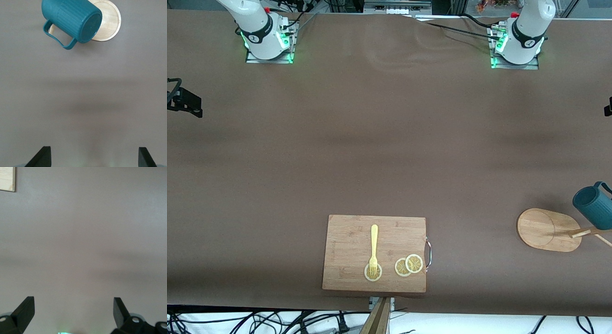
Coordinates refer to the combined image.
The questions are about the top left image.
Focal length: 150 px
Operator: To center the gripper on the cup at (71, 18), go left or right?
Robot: To line up with the cup at (71, 18), the gripper must shift left.
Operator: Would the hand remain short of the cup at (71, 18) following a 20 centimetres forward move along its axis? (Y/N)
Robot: N
